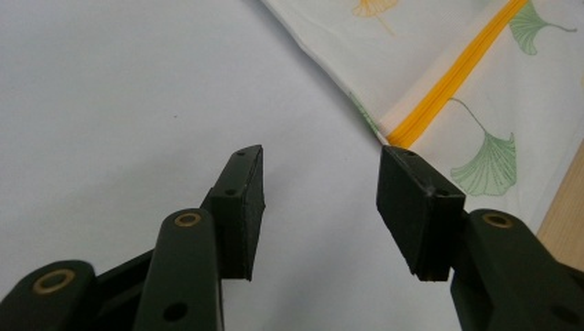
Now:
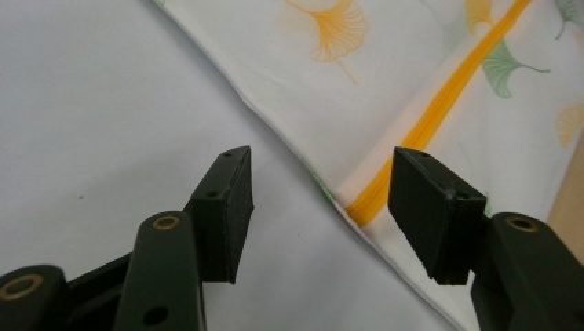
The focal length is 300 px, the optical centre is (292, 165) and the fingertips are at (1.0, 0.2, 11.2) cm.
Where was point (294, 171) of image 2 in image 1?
[340, 107]
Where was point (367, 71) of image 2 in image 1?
[402, 25]
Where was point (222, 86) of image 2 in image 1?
[279, 34]
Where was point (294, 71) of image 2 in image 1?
[340, 23]
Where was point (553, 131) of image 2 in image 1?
[578, 86]
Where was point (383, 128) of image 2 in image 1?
[419, 73]
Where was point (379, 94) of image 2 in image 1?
[414, 45]
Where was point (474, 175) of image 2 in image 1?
[499, 123]
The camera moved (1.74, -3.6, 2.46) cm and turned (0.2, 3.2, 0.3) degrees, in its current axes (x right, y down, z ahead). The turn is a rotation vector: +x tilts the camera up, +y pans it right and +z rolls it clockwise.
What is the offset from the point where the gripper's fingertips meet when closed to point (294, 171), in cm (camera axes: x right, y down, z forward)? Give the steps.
Match in image 1: (340, 107)
Lens distortion: small
Corrected for the turn = (340, 107) rotated by (-0.2, -3.2, -0.3) degrees = (323, 108)
Disparity in y = 108 − 171 = -63 px
Pixels from centre = 108 − 165 = -57 px
Depth = (focal length × move down − pixels from centre × move ahead) ÷ disparity = (300 × (-3.6) − (-57) × 2.46) ÷ (-63) = (-1080 − (-140.22)) ÷ (-63) = -939.78 ÷ (-63) = 14.9 cm
Right of the camera = (x − centre x) × depth ÷ focal length = (294 − 292) × 14.9 ÷ 300 = 0.1 cm
Down from the camera = (y − centre y) × depth ÷ focal length = (171 − 165) × 14.9 ÷ 300 = 0.3 cm
From the fingertips = (right, down, depth) − fingertips = (0.1, 0.3, 14.9) − (1.0, 0.2, 11.2) = (-0.9, 0.1, 3.7) cm
Would closing now pinch that exact spot? no
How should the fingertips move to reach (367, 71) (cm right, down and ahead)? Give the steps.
Match in image 1: (402, 25)
Lens distortion: small
Corrected for the turn = (402, 25) rotated by (-0.2, -3.2, -0.3) degrees = (382, 28)
Disparity in y = 28 − 71 = -43 px
Pixels from centre = 28 − 165 = -137 px
Depth = (focal length × move down − pixels from centre × move ahead) ÷ disparity = (300 × (-3.6) − (-137) × 2.46) ÷ (-43) = (-1080 − (-337.02)) ÷ (-43) = -742.98 ÷ (-43) = 17.3 cm
Right of the camera = (x − centre x) × depth ÷ focal length = (367 − 292) × 17.3 ÷ 300 = 4.3 cm
Down from the camera = (y − centre y) × depth ÷ focal length = (71 − 165) × 17.3 ÷ 300 = -5.4 cm
From the fingertips = (right, down, depth) − fingertips = (4.3, -5.4, 17.3) − (1.0, 0.2, 11.2) = (3.3, -5.6, 6.1) cm
Would closing now pinch that exact spot? no
